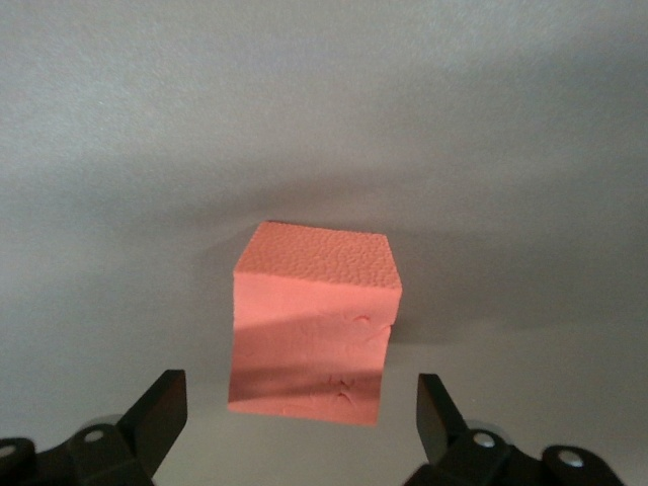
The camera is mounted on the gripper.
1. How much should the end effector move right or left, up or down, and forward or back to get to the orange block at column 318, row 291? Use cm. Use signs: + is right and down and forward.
(0.8, -5.1, -3.1)
